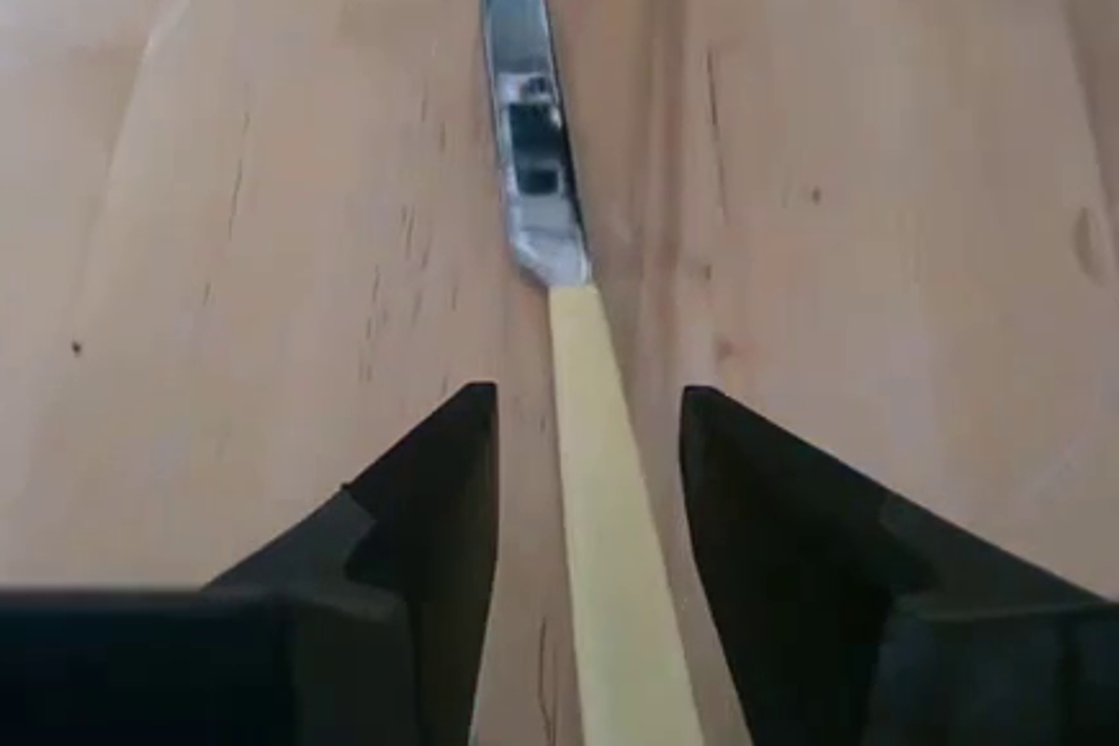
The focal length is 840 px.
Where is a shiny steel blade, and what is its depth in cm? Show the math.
Pixel: (528, 101)
Edge pixels: (492, 102), (558, 92)
Size in the image = sqrt((558 - 492)^2 + (102 - 92)^2) = 67 px
True size: about 1.5 cm
Distance = focal length * true size / size in the image = 840 * 1.5 / 67 = 18.8 cm
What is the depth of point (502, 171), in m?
0.181
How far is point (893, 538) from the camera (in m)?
0.067
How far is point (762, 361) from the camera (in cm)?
17.1
